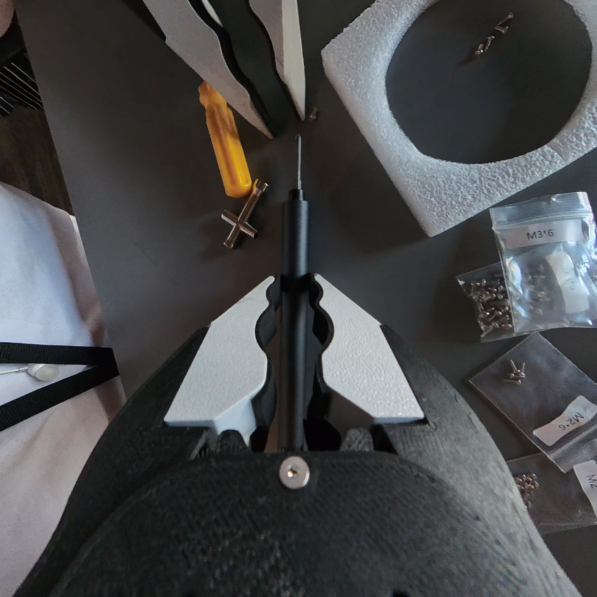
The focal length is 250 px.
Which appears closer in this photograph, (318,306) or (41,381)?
(318,306)

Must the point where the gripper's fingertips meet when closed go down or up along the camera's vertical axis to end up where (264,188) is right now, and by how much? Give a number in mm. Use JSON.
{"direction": "up", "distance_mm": 54}

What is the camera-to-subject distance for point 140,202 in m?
0.184

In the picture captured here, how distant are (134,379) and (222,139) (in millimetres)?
184

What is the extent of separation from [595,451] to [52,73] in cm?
43.0

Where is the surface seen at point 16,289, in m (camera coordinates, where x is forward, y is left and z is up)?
(0.189, 0.212, 0.007)

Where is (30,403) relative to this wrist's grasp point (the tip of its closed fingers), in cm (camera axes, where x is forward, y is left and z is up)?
(2.1, 18.4, -8.6)

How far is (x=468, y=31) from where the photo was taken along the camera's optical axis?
0.129 meters

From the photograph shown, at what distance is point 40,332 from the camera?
0.635 feet

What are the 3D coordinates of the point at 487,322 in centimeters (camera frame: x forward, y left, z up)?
(13.2, -10.0, -1.3)

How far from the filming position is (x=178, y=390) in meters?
0.071

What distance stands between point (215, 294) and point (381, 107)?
5.75 inches

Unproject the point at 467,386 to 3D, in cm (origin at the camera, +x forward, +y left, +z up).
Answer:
(13.9, -9.4, -4.9)

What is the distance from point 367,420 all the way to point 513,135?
0.159 m

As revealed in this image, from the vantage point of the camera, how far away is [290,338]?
144 millimetres

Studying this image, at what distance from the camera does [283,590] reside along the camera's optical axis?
0.122 ft

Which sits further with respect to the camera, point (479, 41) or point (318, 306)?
point (479, 41)

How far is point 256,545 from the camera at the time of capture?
0.041 metres

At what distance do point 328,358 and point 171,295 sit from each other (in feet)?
0.477

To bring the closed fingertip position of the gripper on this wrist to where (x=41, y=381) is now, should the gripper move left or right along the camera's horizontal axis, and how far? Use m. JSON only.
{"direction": "left", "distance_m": 0.187}

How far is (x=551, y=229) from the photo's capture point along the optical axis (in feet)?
0.389

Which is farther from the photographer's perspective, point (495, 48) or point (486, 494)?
point (495, 48)

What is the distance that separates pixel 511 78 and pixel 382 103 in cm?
6.4

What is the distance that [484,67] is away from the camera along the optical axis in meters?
0.128

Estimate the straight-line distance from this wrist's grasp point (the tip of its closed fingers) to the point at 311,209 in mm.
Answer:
43

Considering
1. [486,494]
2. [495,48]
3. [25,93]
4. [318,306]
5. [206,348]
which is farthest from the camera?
[25,93]

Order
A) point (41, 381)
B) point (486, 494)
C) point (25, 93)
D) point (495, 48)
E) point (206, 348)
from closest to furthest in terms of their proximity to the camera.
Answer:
point (486, 494)
point (206, 348)
point (495, 48)
point (41, 381)
point (25, 93)
